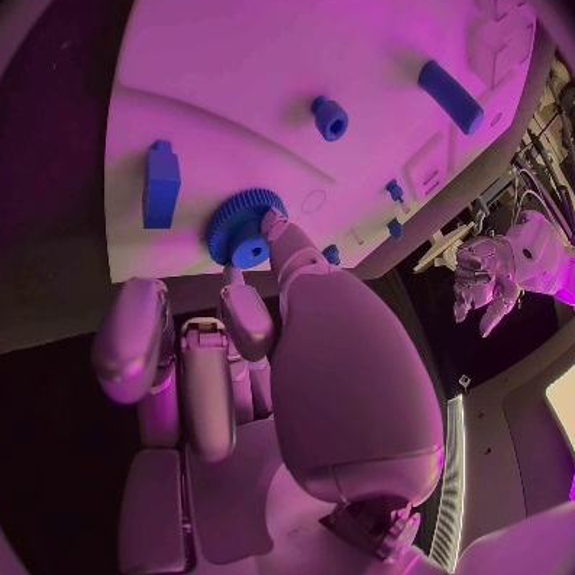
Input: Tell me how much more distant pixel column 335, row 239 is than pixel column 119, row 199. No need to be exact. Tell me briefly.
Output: 17 cm.
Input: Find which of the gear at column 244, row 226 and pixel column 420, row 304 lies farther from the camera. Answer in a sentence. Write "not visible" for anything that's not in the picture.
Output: Pixel column 420, row 304 is deeper.
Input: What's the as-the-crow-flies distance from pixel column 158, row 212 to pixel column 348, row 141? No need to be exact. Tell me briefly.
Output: About 11 cm.
